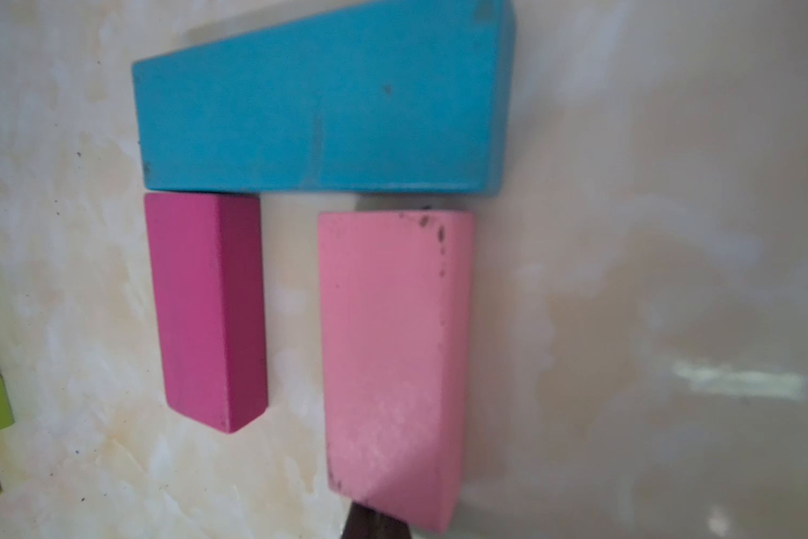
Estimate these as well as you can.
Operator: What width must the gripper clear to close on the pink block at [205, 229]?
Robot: Close to 0.031 m.
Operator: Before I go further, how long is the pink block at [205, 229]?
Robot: Roughly 0.059 m at its longest.
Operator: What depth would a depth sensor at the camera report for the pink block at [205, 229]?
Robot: That's 0.089 m.
